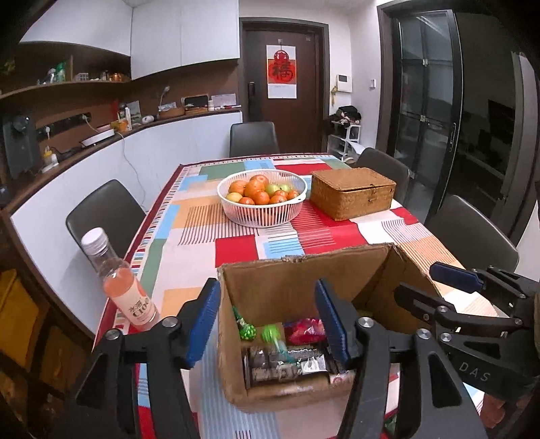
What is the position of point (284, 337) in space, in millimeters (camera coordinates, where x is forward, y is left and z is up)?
(287, -25, -164)

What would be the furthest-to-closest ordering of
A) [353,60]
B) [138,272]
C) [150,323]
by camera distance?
[353,60] → [138,272] → [150,323]

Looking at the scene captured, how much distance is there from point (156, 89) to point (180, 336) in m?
2.34

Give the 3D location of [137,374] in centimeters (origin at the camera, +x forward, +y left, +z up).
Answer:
(22.2, 20.8, -23.1)

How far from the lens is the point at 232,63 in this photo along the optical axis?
1548 millimetres

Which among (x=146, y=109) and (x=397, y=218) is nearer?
(x=397, y=218)

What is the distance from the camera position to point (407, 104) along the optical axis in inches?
48.72

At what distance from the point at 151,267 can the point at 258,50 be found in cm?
237.4

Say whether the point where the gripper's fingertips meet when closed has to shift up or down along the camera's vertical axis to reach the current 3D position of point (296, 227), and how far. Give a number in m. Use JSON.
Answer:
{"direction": "up", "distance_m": 0.040}

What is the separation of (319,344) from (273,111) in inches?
93.49

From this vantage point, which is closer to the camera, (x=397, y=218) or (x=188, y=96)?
(x=397, y=218)

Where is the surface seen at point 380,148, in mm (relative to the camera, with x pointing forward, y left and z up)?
(1679, -1083, 783)

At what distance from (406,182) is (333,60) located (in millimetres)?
1960

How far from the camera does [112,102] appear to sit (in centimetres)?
133.4

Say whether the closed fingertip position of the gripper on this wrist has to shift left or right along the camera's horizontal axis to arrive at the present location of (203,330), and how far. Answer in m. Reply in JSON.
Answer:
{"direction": "left", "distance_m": 0.030}

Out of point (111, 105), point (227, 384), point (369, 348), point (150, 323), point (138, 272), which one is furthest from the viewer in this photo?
point (111, 105)

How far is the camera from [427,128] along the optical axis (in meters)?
1.11

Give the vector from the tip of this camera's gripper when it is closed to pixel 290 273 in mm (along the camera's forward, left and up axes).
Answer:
(111, -27, -17)

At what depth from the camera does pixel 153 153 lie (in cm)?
165.7

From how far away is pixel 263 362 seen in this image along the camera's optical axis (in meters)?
0.22

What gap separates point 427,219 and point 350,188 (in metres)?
1.35

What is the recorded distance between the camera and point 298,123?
2.22m

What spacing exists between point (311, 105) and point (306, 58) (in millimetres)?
612

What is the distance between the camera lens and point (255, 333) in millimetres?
285

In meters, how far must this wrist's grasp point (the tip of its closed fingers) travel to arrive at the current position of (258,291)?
0.13

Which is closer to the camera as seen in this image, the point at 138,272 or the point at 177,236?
the point at 138,272

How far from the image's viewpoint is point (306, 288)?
0.26 metres
